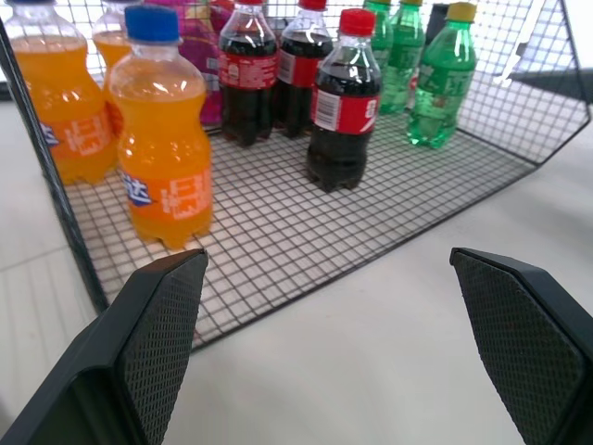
Operator: I'd like to know which is nearer the camera: point (435, 178) or point (496, 271).
Robot: point (496, 271)
Operator: Point (4, 295) — depth, in m?
Robot: around 0.233 m
Operator: Could you check if point (294, 107) is closer to the camera than 0.6 m? Write 1 for yes and 0 for no.
Robot: 1
Operator: Looking at this photo, what's the depth of point (93, 106), in m?
Robot: around 0.296 m
Operator: Point (152, 59): less than 0.4 m from camera? Write 1 for yes and 0 for no.
Robot: 1
Operator: Let me know the depth of point (488, 369). Give it in m.
Robot: around 0.085 m
Operator: Can you estimate how far point (496, 271) is from point (294, 107), in m?
Robot: around 0.359 m
